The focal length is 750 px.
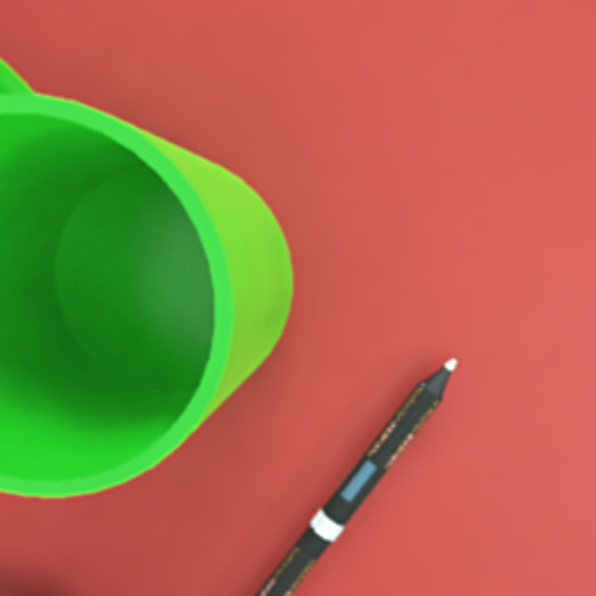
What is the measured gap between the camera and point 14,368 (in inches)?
7.36

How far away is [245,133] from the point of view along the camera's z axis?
0.725 feet

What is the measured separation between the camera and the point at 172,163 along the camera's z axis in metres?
0.134

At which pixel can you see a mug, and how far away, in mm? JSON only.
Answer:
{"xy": [44, 275], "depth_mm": 219}

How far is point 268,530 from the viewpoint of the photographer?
22.9 centimetres

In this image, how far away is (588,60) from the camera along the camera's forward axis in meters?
0.209

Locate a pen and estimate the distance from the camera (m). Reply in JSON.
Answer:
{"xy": [323, 528], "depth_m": 0.218}

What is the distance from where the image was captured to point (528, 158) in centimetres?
21.2
